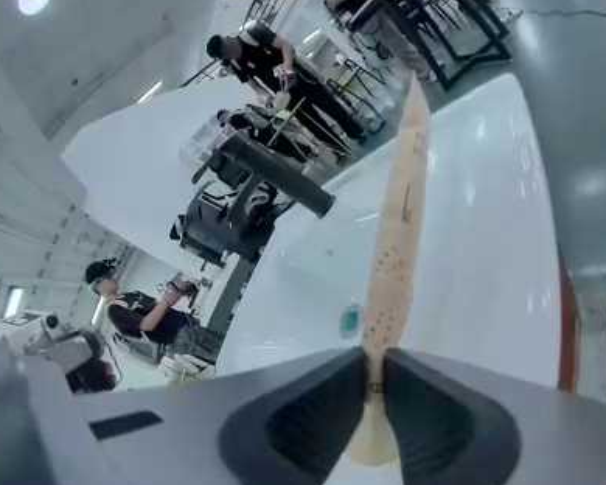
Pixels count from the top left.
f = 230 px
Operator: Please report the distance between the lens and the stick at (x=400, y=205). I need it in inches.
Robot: Approximately 4.2 inches
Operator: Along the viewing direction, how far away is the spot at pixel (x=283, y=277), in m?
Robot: Approximately 0.500 meters
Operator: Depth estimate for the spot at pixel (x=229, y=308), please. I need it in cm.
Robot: Approximately 125.2 centimeters
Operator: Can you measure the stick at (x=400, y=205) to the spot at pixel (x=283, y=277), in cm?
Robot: Approximately 41.3 centimeters
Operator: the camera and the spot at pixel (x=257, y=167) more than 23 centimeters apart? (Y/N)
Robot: Y
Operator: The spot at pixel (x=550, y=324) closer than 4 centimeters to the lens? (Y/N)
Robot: N
